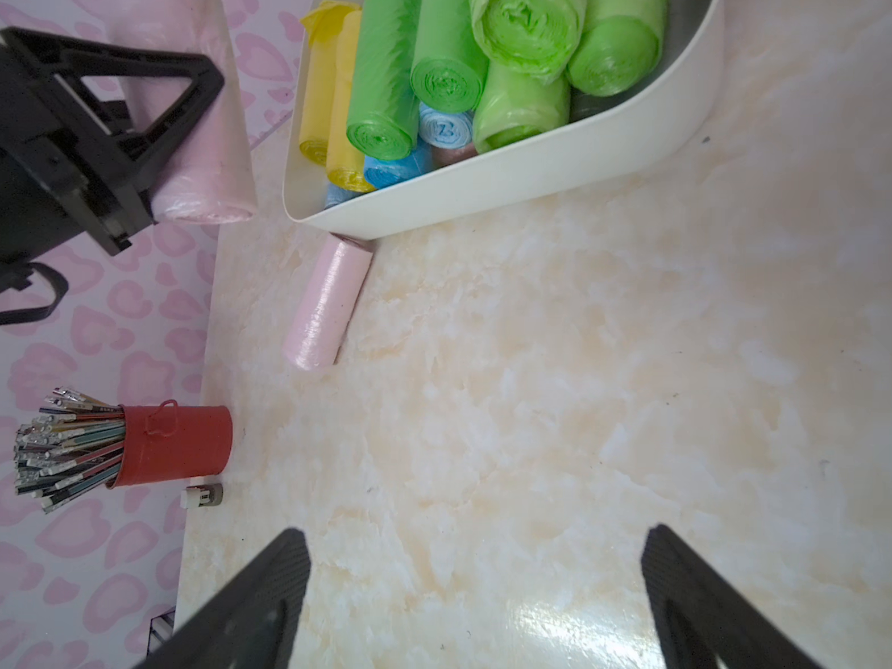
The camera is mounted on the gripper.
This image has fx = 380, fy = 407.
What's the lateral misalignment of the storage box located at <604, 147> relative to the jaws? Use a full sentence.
The sideways correction needed to align the end effector with the storage box located at <604, 147> is 3 inches to the right.
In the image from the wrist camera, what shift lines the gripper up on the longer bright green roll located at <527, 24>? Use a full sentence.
To face the longer bright green roll located at <527, 24> head-on, the hand should translate 1 inch to the right and 5 inches up.
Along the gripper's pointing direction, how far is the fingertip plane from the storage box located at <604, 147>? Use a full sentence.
Along where the gripper points, the separation between its tips and the storage box located at <604, 147> is 6 inches.
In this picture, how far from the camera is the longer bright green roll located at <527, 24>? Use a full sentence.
The longer bright green roll located at <527, 24> lies at roughly 7 inches from the camera.
